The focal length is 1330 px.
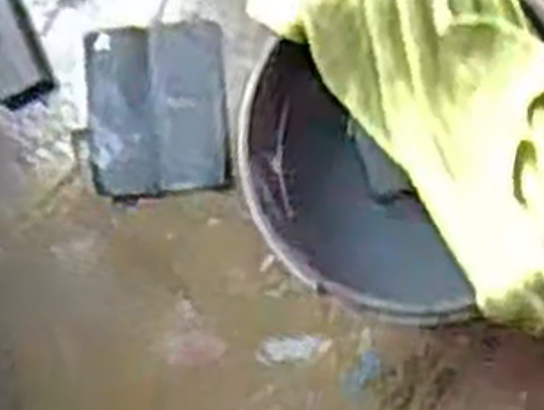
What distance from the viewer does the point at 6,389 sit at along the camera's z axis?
114.5cm

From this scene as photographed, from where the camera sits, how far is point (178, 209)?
1.111 meters

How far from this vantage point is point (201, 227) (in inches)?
43.44

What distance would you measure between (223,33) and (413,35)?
29.6cm

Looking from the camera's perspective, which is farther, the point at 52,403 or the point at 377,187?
the point at 52,403

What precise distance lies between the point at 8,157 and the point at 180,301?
19.8 cm

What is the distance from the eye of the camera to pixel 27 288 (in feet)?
3.764

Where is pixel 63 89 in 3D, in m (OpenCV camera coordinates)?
(-0.173, -0.096, 1.136)

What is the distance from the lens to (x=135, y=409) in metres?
1.110

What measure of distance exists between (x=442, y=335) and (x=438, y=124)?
0.243 metres

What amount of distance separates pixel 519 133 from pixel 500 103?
0.084 ft

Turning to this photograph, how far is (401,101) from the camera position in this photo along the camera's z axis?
2.864 ft

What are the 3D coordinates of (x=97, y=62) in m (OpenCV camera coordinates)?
(-0.144, -0.119, 1.134)

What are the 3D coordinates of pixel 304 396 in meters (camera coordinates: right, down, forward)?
(0.026, 0.154, 1.073)

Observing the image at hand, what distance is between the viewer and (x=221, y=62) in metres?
1.115

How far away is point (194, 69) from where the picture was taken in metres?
1.119

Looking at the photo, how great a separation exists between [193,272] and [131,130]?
0.423ft

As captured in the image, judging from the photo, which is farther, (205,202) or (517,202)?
(205,202)

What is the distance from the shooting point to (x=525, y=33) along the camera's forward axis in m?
0.841

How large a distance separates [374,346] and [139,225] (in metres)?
0.222

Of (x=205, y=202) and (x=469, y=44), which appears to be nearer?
(x=469, y=44)
